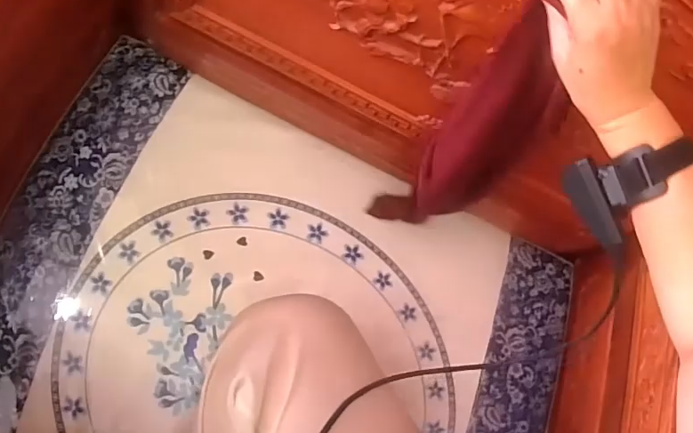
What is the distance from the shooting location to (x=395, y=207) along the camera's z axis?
59.7 centimetres

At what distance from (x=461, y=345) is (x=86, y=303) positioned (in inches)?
16.59

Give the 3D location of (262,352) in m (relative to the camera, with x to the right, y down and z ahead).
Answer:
(-0.071, 0.108, 0.428)

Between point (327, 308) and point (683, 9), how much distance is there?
386 mm

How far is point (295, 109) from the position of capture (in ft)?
1.98

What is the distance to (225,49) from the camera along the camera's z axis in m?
0.55

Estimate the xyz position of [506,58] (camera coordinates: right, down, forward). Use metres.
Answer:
(0.119, -0.120, 0.390)

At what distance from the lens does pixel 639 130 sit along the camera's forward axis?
1.055 feet

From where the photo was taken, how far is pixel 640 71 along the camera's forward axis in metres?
0.32

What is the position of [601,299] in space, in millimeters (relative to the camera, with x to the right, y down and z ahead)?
(313, 110, 627)

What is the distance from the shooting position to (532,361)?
63.5cm

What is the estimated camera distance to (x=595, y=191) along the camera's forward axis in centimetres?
35.4

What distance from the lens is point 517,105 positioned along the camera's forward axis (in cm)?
42.1

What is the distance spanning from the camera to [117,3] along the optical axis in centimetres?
56.9

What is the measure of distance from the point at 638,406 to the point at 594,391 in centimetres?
8.0
